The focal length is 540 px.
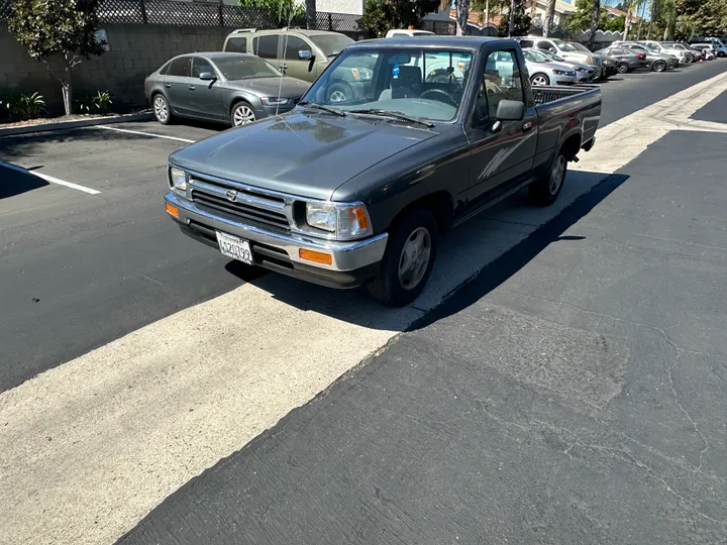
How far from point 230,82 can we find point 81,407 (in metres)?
8.68

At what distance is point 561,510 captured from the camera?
242 centimetres

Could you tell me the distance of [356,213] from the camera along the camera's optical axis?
330 cm

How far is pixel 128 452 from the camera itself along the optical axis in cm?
273

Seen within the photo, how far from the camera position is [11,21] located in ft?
37.3

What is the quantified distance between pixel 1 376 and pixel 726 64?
52.0 m

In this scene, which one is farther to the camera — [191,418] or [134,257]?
[134,257]

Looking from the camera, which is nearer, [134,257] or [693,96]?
[134,257]

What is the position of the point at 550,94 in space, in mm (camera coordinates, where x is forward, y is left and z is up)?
(7387, -2539, 2416)

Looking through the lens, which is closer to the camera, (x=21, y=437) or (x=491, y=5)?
(x=21, y=437)

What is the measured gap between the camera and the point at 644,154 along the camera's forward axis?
9672mm

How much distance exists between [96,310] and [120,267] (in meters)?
0.80

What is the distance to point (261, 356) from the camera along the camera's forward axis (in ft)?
11.6

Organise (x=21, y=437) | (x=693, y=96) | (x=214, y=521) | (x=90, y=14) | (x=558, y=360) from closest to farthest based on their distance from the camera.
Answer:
(x=214, y=521) → (x=21, y=437) → (x=558, y=360) → (x=90, y=14) → (x=693, y=96)

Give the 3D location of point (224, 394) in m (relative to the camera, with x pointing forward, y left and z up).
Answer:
(3.17, 0.81, -0.71)

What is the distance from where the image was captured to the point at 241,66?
1113 cm

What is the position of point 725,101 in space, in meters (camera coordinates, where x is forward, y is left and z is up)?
(18.16, -12.06, 5.70)

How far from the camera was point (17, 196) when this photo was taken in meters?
6.86

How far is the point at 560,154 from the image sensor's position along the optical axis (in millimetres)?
6629

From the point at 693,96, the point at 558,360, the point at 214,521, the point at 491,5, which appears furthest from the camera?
the point at 491,5

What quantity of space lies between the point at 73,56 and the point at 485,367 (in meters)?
12.6

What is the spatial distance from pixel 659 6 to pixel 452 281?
69214 millimetres

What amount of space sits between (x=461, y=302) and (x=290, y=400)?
5.70ft
